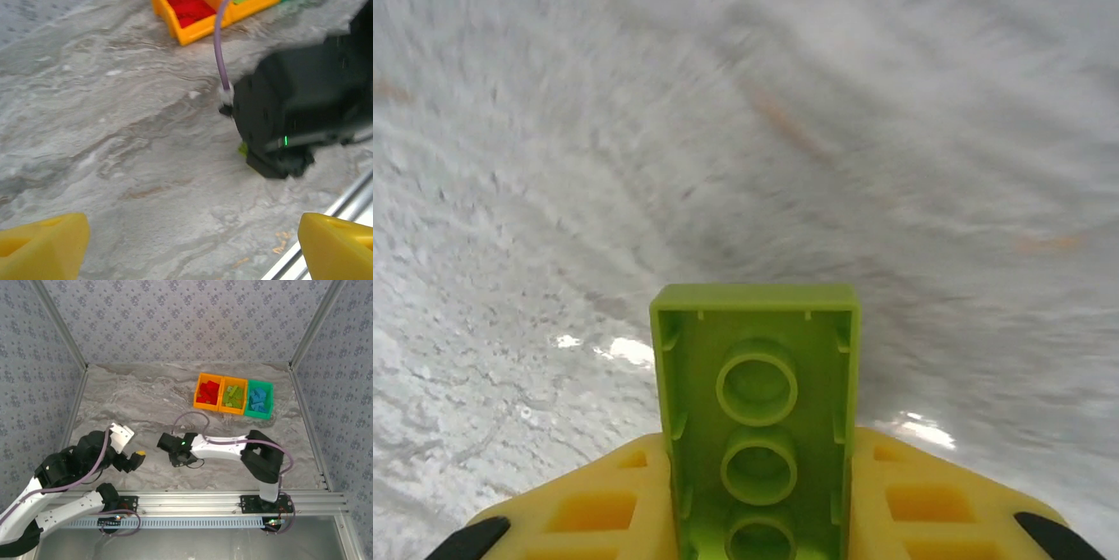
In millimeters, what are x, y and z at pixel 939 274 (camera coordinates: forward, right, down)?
(107, 42, -1)

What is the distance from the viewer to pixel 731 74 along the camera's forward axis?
0.102 meters

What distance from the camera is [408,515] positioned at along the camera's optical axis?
136 mm

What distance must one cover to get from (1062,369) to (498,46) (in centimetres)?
14.1

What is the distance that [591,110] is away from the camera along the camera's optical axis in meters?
0.107

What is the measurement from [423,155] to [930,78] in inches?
4.42

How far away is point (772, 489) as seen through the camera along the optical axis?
8.4cm

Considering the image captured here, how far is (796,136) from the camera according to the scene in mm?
104

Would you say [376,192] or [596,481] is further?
[376,192]

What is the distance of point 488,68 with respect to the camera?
108 mm

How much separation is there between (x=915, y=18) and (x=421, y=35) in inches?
4.10

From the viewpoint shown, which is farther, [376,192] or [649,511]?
[376,192]

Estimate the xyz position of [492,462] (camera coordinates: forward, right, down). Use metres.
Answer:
(0.130, -0.066, 0.048)

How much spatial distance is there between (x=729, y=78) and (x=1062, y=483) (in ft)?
0.388

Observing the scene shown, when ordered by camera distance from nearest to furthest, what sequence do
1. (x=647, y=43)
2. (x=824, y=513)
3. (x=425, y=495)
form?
(x=824, y=513) < (x=647, y=43) < (x=425, y=495)

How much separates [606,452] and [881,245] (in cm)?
8.3

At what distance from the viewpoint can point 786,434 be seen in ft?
0.274

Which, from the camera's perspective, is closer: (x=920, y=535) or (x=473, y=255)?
(x=920, y=535)

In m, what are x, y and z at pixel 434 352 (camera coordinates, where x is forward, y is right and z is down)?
(0.125, -0.077, 0.018)

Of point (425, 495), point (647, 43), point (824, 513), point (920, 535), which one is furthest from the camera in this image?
point (425, 495)

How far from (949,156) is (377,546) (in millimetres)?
179

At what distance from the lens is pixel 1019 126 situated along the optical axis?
0.323 ft

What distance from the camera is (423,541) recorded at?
0.138m
